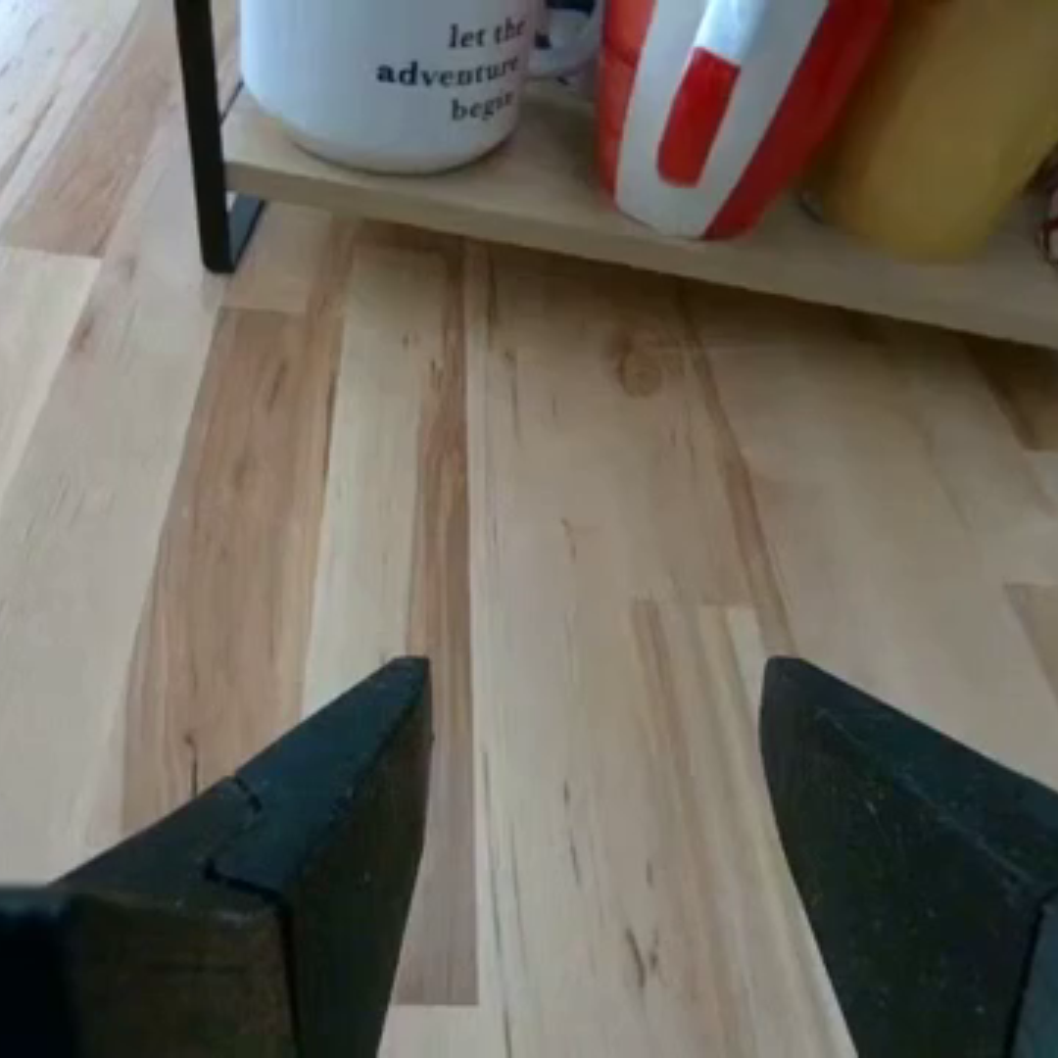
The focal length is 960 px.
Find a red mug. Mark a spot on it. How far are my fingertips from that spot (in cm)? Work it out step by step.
Where the fingertips would meet: pixel (611, 704), depth ≈ 11.0 cm
Red mug: pixel (730, 72), depth ≈ 27.5 cm
Ahead = object depth − fingertip depth = 27.5 − 11.0 = 16.5 cm
Right of the fingertips ≈ 5.0 cm
Down from the fingertips ≈ -15.4 cm
Distance = √(ahead² + right² + down²) = √(16.5² + 5.0² + (-15.4)²) = 23.1 cm
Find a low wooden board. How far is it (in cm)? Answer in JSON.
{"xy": [521, 195], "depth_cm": 33.8}
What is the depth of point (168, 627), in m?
0.251
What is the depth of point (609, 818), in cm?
24.0
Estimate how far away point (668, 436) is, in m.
0.339
